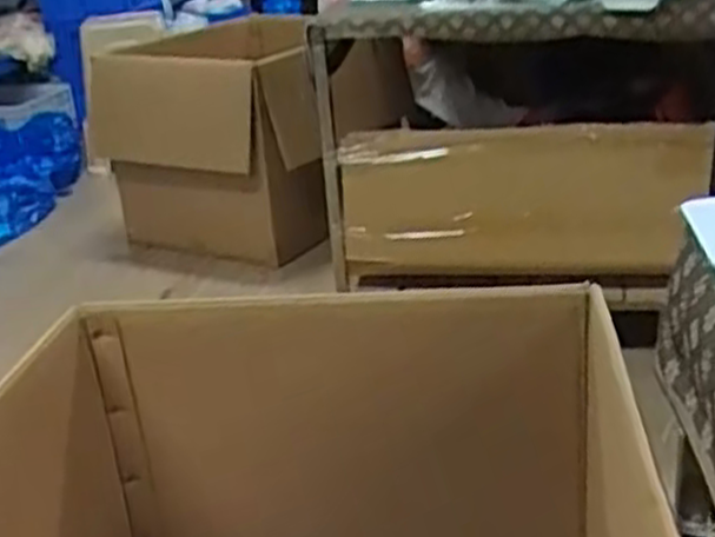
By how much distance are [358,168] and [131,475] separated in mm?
862

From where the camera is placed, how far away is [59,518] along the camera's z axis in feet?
3.889

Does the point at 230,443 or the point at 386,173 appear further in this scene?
the point at 386,173

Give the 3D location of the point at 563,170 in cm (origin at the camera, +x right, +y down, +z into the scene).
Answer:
(39.4, -18.8, 178.7)

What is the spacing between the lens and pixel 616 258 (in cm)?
185.5

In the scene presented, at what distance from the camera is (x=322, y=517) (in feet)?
4.151

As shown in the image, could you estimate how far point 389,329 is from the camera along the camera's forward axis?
107.8 centimetres

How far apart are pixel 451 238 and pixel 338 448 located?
766 mm

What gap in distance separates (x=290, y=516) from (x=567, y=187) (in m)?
0.884

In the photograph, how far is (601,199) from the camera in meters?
1.804

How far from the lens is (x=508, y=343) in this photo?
1062 mm

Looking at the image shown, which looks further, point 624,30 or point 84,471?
point 624,30

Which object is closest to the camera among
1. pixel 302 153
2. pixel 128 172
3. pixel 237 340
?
pixel 237 340

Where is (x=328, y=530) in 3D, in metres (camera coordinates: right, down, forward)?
(-0.040, 0.355, 1.271)

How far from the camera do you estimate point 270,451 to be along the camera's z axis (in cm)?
122.3

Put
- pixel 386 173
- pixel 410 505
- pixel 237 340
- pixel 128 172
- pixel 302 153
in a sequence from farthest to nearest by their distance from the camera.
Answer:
pixel 128 172, pixel 302 153, pixel 386 173, pixel 410 505, pixel 237 340

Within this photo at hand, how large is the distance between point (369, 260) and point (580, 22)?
616 mm

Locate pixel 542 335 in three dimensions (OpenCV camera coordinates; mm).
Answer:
(207, 74, 1044)

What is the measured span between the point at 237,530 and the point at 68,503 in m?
0.221

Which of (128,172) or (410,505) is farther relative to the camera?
(128,172)

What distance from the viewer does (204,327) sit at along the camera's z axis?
1.097 metres

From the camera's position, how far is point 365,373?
1.142 m

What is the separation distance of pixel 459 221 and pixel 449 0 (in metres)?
0.469
